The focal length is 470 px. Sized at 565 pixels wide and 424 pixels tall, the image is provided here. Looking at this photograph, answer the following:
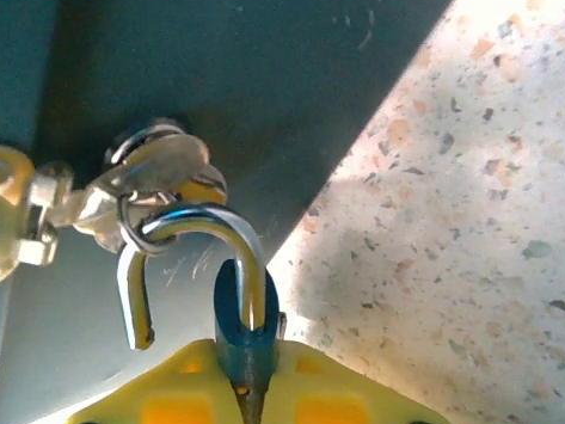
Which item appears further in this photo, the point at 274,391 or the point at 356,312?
the point at 356,312

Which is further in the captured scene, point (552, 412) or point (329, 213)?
point (329, 213)

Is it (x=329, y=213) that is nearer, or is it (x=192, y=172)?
(x=192, y=172)

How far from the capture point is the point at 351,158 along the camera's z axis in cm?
9.1

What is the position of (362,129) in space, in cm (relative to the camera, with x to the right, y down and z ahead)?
(1.5, -1.5, 8.9)

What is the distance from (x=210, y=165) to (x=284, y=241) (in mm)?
40

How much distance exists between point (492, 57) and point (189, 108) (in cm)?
4.5

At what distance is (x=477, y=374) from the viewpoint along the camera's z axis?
0.080m

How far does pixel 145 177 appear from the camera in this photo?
0.061m

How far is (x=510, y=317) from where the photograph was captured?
0.074 metres

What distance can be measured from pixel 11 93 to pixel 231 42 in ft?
0.090

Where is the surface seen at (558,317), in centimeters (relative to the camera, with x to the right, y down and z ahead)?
(3.9, 1.5, 7.0)

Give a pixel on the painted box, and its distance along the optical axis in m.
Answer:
(6, 25), 0.040 m

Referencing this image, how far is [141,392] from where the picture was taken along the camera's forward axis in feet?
0.234

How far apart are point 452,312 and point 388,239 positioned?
0.016 m

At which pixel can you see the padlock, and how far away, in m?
(247, 324), 0.074 m

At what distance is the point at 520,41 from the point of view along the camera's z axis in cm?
6.8

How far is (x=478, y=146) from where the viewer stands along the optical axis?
0.243 feet

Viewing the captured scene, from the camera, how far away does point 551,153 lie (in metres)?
0.067
